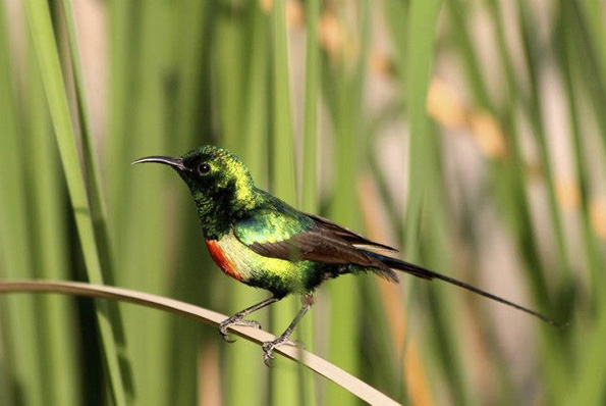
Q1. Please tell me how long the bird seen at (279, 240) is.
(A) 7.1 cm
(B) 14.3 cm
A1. (B)

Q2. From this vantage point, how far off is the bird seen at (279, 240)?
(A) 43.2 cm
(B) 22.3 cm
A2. (A)

